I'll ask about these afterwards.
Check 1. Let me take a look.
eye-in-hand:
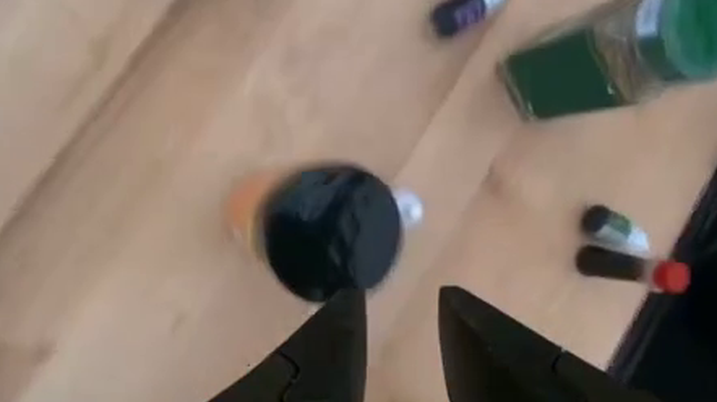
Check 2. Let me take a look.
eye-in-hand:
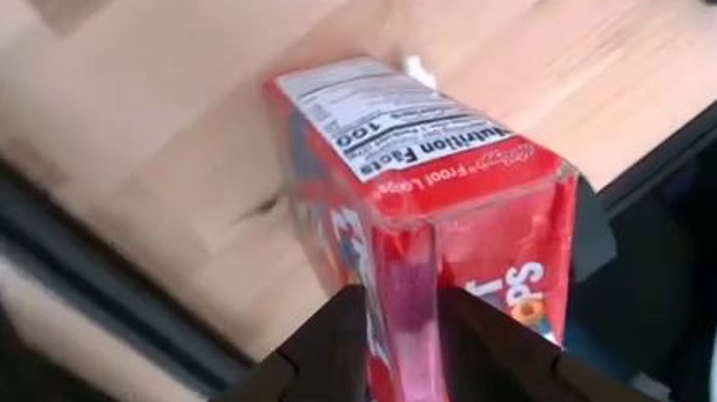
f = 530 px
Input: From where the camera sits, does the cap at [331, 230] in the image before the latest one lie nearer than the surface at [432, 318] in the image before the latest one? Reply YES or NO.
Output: YES
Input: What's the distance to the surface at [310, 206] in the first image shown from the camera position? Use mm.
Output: 162 millimeters
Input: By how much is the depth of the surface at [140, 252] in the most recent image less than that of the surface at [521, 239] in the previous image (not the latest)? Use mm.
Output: 112 millimeters
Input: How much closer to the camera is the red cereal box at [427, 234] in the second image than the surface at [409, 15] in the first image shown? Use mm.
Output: 195 millimeters
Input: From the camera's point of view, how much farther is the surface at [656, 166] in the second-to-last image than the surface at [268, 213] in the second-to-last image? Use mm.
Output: 196 millimeters
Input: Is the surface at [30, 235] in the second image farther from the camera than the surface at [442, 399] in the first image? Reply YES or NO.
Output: NO
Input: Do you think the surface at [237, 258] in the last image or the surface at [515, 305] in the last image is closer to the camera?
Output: The surface at [515, 305] in the last image
